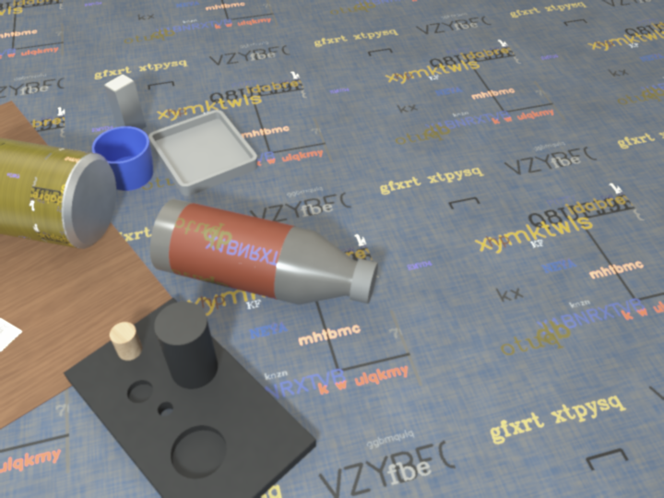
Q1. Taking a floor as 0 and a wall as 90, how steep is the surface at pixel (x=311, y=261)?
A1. 35°

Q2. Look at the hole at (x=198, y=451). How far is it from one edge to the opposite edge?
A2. 34 millimetres

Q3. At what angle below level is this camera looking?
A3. 50°

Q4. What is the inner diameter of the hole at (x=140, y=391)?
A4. 17 millimetres

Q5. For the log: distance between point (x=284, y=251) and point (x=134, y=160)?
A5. 175 millimetres

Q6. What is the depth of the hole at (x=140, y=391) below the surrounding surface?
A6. 6 millimetres

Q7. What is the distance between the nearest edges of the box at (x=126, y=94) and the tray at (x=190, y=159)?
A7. 22 millimetres

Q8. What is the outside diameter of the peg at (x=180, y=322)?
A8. 32 millimetres

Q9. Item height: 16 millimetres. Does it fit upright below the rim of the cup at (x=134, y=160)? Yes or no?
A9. yes

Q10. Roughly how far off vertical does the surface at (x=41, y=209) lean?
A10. 31°

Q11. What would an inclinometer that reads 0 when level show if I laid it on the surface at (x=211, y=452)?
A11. 0°

